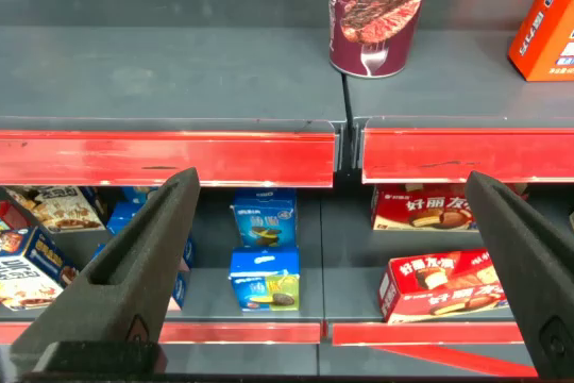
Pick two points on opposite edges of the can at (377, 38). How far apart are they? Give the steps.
Actual size ≈ 5.9 cm
Endpoints: (331, 38), (411, 38)
Apparent size = 411 − 331 = 80 px
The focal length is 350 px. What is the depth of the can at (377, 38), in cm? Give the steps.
Distance from the camera = focal length × actual size / apparent size = 350 × 5.9 / 80 = 25.8 cm
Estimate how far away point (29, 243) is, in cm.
45.9
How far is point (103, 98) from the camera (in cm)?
25.4
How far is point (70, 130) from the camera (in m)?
0.237
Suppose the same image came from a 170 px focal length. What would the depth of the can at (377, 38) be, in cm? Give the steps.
Distance from the camera = focal length × actual size / apparent size = 170 × 5.9 / 80 = 12.5 cm
